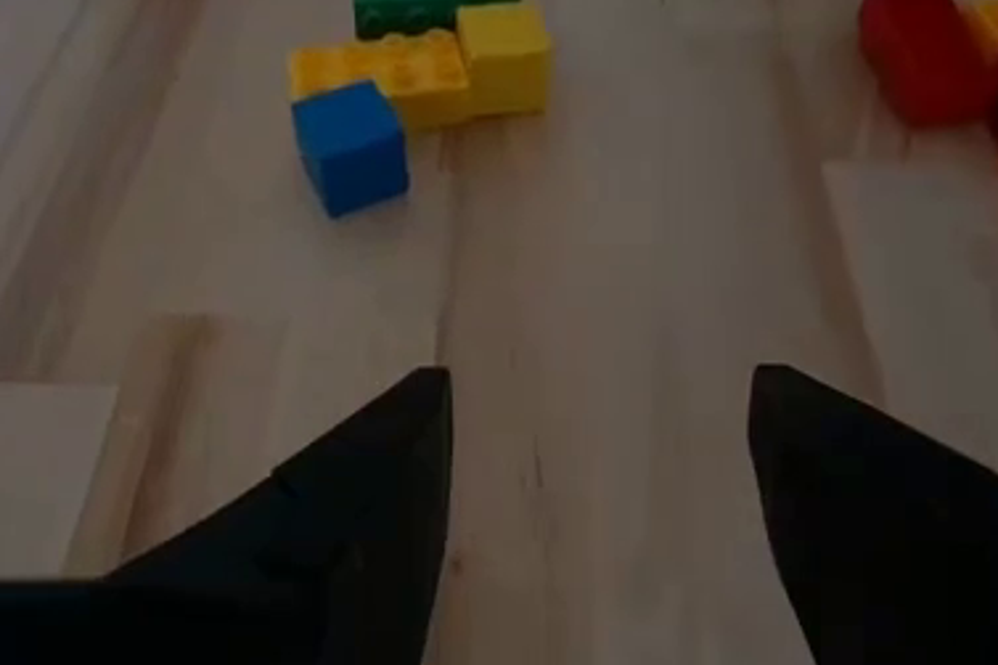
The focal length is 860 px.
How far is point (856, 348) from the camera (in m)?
0.27
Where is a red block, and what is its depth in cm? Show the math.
Location: (938, 80)
Opposite edges: (880, 78), (968, 28)
Size in pixels = sqrt((968 - 880)^2 + (78 - 28)^2) = 101 px
Physical size ≈ 3.8 cm
Depth = focal length * physical size / size in pixels = 860 * 3.8 / 101 = 32.4 cm
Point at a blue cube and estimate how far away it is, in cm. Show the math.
Location: (350, 136)
Opposite edges: (334, 91), (371, 202)
Size in pixels = sqrt((371 - 334)^2 + (202 - 91)^2) = 117 px
Physical size ≈ 3.9 cm
Depth = focal length * physical size / size in pixels = 860 * 3.9 / 117 = 28.7 cm
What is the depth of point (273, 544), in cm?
6.3
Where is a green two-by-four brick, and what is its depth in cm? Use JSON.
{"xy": [408, 1], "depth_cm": 32.2}
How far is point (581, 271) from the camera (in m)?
0.29
